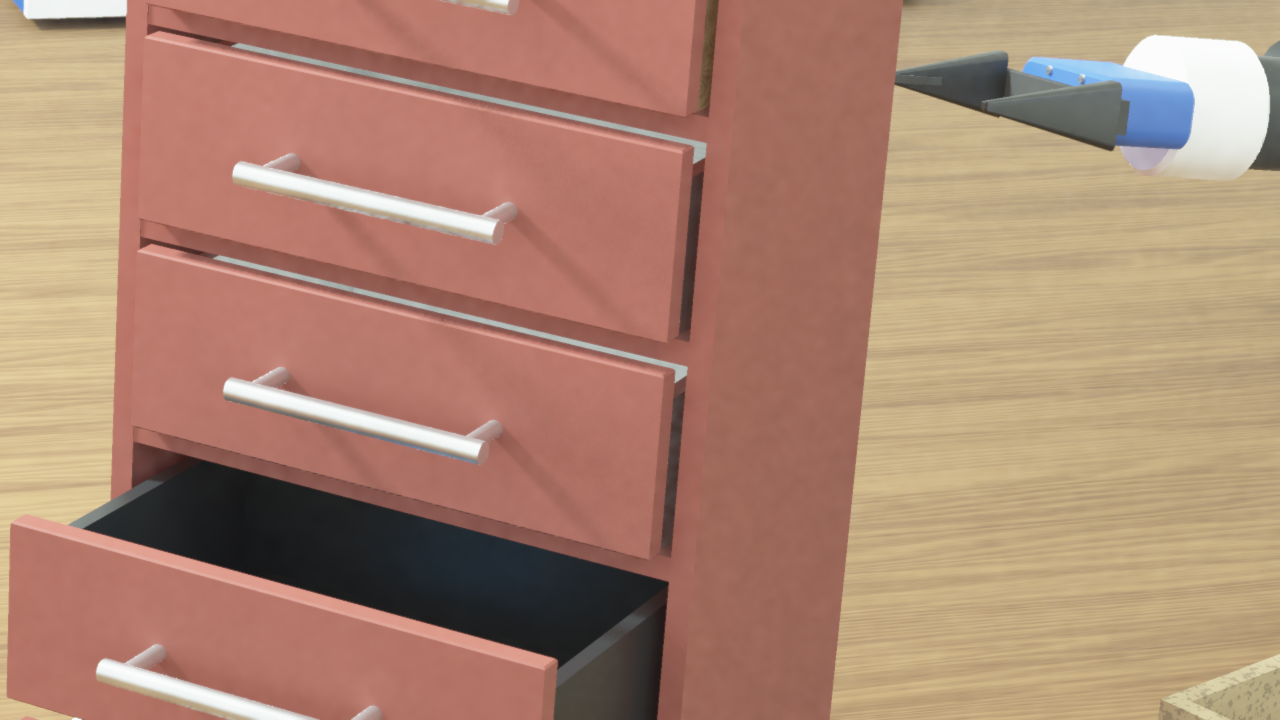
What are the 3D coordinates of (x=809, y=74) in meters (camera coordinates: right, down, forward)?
(0.075, -0.127, 1.761)

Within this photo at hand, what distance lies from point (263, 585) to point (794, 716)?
1.032 ft

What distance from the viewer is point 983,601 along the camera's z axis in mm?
2300

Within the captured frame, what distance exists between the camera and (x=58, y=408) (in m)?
2.475

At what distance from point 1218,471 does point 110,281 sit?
76.3cm

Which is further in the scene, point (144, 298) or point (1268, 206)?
point (1268, 206)

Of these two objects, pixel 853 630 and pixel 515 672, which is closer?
pixel 515 672

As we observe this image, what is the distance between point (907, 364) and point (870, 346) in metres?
0.039

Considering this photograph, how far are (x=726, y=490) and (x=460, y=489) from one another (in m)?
0.121

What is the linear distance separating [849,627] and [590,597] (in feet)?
1.280

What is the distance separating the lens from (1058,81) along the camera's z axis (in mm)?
2008

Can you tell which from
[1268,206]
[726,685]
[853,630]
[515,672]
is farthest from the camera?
[1268,206]

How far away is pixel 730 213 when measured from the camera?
5.616 feet

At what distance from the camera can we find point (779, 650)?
188.7cm

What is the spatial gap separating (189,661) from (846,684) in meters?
0.522

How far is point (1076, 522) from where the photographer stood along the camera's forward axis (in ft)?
7.958

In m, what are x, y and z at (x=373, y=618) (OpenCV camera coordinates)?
(-0.115, 0.112, 1.714)

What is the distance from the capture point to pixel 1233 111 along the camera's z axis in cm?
200.1

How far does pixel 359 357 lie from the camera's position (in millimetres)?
1796

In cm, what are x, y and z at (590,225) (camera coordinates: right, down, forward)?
(-2.2, -5.9, 172.4)

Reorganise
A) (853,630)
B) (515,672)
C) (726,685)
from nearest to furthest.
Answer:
(515,672), (726,685), (853,630)

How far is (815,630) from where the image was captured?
1.928 m

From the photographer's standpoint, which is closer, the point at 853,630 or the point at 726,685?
the point at 726,685
